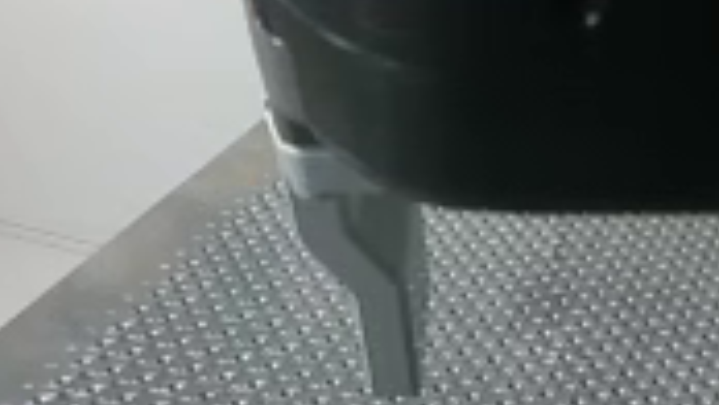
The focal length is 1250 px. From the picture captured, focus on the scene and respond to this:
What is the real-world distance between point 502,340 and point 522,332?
0.68 inches

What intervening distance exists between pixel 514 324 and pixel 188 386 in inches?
8.14

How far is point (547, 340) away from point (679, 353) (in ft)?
0.276

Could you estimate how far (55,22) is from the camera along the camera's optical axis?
1965mm

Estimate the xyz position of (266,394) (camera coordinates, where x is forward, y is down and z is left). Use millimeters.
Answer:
(734, 111, 54)

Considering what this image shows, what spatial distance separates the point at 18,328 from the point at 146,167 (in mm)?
1241

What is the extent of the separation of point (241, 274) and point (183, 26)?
106.9 cm

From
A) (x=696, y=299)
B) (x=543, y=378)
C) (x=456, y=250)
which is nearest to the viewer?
(x=543, y=378)

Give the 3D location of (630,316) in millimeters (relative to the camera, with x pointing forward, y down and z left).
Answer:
(804, 73, -176)

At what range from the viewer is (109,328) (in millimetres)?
791

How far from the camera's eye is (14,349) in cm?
77.3

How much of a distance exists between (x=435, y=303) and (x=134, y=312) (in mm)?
188

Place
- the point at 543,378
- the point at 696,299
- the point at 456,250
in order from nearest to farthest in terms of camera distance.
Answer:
the point at 543,378
the point at 696,299
the point at 456,250

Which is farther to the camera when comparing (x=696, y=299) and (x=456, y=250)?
(x=456, y=250)

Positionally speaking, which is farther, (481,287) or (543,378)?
(481,287)

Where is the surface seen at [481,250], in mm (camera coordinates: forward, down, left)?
(876, 33, -84)

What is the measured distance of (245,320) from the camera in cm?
80.1

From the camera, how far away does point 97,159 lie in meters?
2.056

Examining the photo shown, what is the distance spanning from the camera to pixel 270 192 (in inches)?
37.15

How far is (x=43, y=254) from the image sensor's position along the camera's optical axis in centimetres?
218.3

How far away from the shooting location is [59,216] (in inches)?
84.90

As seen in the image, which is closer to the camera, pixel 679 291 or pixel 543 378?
pixel 543 378

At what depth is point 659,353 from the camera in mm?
767
